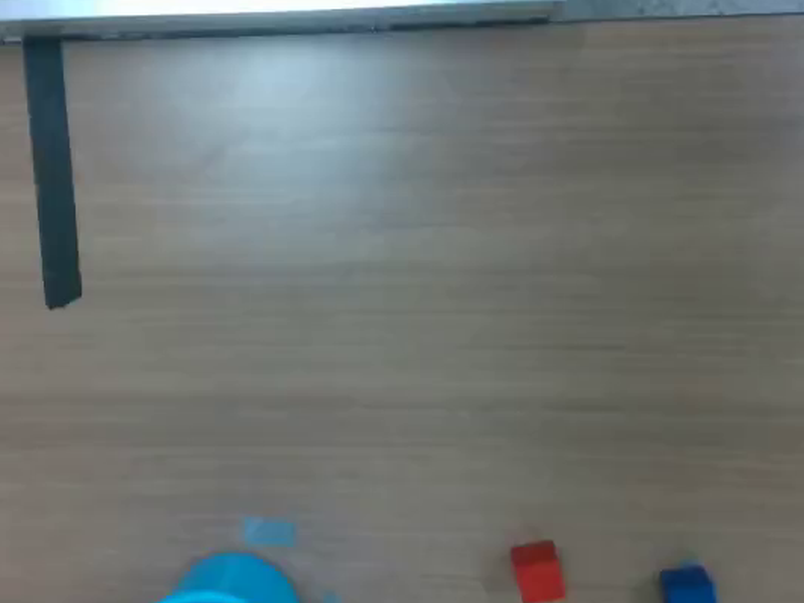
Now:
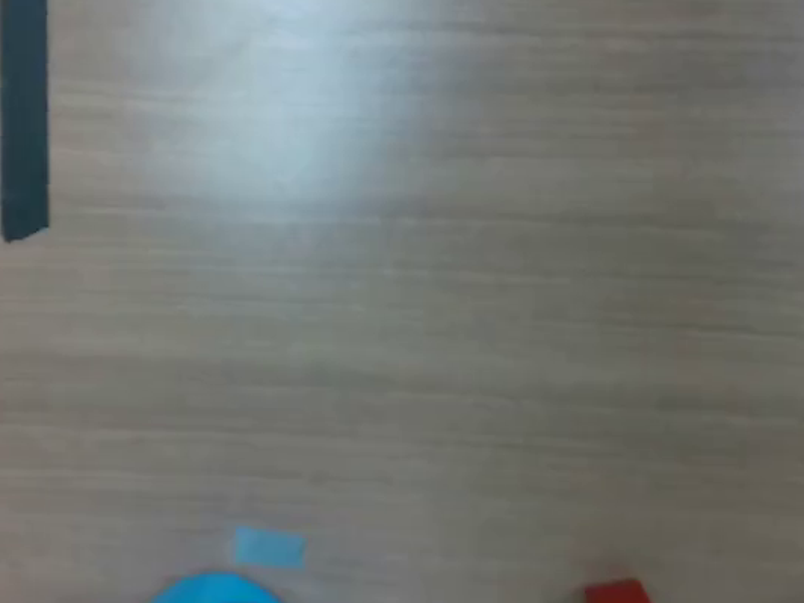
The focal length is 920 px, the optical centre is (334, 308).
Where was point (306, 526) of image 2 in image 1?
[296, 514]
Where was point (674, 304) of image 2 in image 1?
[566, 333]
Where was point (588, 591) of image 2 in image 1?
[513, 551]
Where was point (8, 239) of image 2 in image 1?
[51, 307]
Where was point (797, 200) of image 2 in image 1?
[654, 250]
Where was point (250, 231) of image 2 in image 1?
[238, 292]
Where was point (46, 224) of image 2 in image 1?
[80, 294]
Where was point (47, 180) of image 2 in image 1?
[79, 261]
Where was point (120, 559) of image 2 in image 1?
[155, 546]
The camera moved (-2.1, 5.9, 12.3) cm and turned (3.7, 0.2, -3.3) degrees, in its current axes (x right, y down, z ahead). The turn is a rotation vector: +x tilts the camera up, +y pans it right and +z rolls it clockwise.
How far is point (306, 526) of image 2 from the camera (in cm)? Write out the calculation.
Same point in image 1: (296, 514)
Lens distortion: small
With the camera's turn undone = (296, 514) rotated by (-3.7, -0.2, 3.3) degrees = (278, 575)
Disparity in y = 575 - 526 = 49 px
Pixels from centre = 575 - 308 = 267 px
Depth = (focal length * move down - pixels from centre * move ahead) / disparity = (920 * 5.9 - 267 * 12.3) / 49 = (5428 - 3284.1) / 49 = 2143.9 / 49 = 43.8 cm
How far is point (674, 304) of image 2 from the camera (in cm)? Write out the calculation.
Same point in image 1: (566, 333)
Lens distortion: small
With the camera's turn undone = (566, 333) rotated by (-3.7, -0.2, 3.3) degrees = (560, 406)
Disparity in x = 560 - 674 = -114 px
Pixels from centre = 560 - 334 = 226 px
Depth = (focal length * move right - pixels from centre * move ahead) / disparity = (920 * (-2.1) - 226 * 12.3) / (-114) = (-1932 - 2779.8) / (-114) = -4711.8 / (-114) = 41.3 cm
